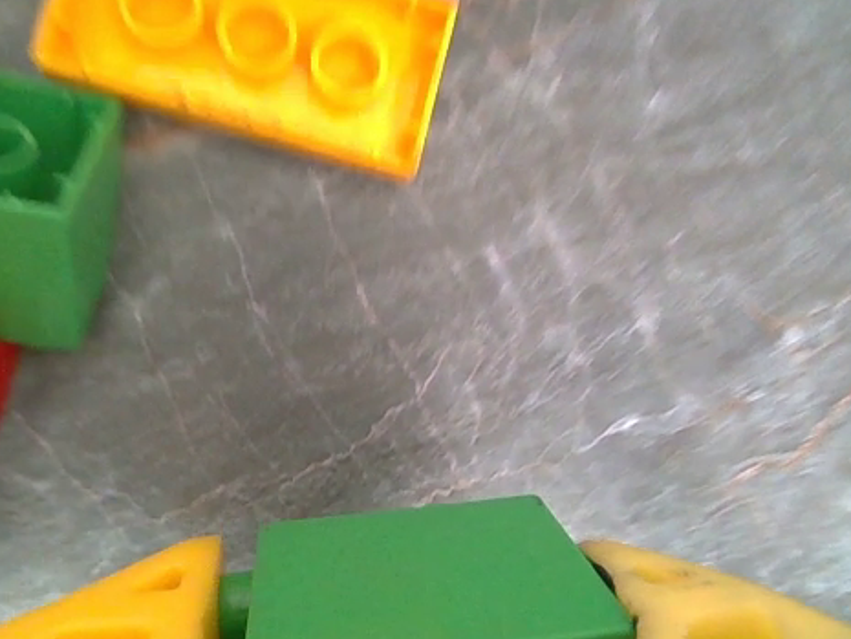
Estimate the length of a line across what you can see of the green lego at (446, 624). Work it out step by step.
True size ≈ 3.6 cm
Edges: (247, 624), (634, 624)
Apparent size = 634 - 247 = 387 px
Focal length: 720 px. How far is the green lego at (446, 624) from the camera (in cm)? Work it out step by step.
Depth = focal length * true size / apparent size = 720 * 3.6 / 387 = 6.7 cm
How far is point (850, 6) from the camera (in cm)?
15.8
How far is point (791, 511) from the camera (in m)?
0.16
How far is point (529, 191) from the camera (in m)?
0.14
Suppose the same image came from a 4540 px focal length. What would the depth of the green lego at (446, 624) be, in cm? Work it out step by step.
Depth = focal length * true size / apparent size = 4540 * 3.6 / 387 = 42.2 cm
